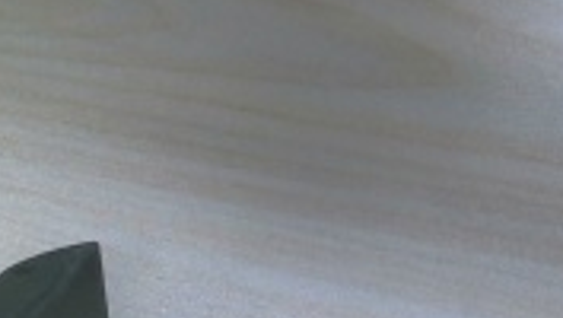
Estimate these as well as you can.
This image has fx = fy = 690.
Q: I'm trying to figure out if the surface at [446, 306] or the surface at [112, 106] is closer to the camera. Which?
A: surface at [446, 306]
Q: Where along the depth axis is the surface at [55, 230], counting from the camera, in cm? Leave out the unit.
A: 12.7
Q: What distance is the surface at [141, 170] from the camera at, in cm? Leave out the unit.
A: 13.0
